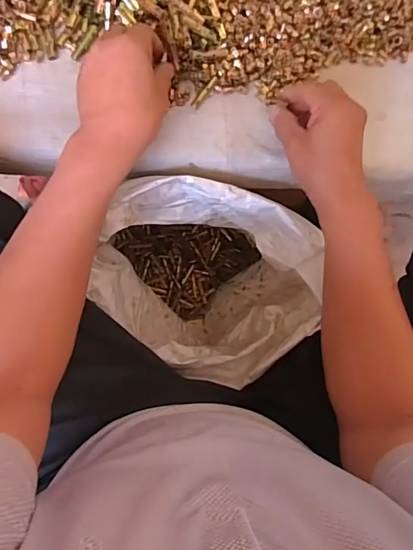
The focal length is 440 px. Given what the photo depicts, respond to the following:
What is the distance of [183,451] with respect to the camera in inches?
14.49

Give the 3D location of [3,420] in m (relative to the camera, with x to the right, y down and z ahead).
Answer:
(-0.148, 0.106, 0.325)

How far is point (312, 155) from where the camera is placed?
0.443m

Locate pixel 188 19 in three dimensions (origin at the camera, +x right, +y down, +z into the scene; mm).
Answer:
(-18, -258, 450)

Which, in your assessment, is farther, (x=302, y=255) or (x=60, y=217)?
(x=302, y=255)

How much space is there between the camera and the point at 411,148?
0.524 m

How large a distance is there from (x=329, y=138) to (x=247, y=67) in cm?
12.7

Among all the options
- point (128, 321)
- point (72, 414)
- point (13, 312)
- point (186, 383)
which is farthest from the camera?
point (128, 321)

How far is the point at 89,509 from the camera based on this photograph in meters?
0.295

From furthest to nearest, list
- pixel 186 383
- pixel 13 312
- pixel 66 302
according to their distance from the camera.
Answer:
pixel 186 383 → pixel 66 302 → pixel 13 312

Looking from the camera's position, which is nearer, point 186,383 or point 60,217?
point 60,217

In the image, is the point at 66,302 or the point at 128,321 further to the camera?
the point at 128,321

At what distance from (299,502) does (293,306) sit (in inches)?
12.46

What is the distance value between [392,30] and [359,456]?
1.527ft

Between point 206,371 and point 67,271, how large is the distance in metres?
0.274

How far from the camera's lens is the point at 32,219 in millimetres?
371

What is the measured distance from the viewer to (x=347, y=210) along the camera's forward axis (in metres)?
0.423

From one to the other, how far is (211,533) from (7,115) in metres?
0.422

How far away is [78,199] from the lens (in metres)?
0.370

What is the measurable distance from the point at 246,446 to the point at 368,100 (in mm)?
405

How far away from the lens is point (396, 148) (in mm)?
524

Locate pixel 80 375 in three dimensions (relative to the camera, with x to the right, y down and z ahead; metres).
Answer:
(-0.124, 0.100, 0.439)

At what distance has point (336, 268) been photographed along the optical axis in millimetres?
443
